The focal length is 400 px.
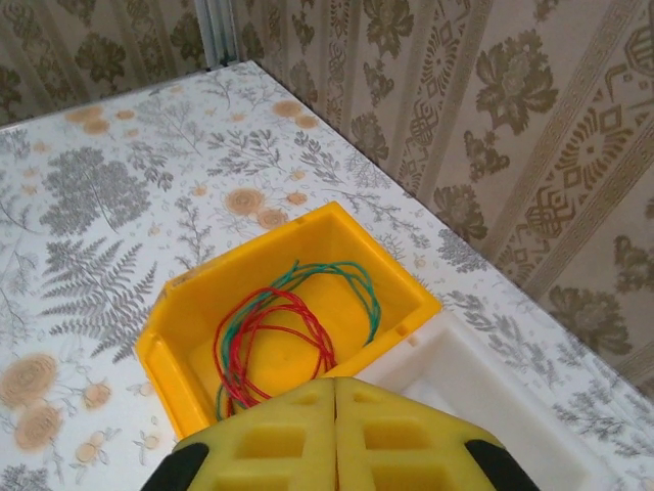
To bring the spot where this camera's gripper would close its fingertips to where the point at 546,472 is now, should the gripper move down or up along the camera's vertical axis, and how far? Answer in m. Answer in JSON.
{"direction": "down", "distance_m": 0.092}

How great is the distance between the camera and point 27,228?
39.2cm

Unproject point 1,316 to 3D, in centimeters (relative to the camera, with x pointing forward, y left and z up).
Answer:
(33.1, 27.5, -6.0)

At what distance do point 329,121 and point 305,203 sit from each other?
150 millimetres

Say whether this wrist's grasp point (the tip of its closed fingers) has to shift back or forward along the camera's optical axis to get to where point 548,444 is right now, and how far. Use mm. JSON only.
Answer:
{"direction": "forward", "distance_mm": 123}

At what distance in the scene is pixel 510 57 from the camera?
0.28 meters

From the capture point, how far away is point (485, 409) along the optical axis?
0.818 feet

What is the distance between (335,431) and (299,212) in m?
0.36

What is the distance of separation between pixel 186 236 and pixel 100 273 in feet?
0.27

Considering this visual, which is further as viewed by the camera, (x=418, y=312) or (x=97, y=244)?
(x=97, y=244)

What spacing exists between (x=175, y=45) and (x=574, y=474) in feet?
2.34

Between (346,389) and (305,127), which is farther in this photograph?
(305,127)

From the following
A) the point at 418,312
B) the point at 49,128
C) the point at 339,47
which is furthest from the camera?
the point at 49,128

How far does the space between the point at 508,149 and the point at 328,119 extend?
264mm

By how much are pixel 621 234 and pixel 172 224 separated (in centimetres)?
38.2

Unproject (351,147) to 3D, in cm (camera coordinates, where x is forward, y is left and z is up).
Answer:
(49.0, -2.6, 11.9)

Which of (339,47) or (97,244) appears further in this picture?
(339,47)

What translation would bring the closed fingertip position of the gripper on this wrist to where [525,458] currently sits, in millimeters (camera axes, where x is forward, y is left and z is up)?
(142, -115, -91)

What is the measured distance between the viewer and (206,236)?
1.290 feet

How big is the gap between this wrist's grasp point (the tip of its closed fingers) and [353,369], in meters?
0.14

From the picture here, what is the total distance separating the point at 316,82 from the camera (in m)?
0.51

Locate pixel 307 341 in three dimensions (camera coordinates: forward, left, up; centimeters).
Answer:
(31.8, 1.8, -7.6)

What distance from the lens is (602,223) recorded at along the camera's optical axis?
27.6cm

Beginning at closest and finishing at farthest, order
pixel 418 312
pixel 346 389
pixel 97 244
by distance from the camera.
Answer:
pixel 346 389
pixel 418 312
pixel 97 244

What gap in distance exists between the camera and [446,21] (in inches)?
12.27

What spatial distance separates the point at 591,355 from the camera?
1.067 feet

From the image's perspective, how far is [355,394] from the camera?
0.265ft
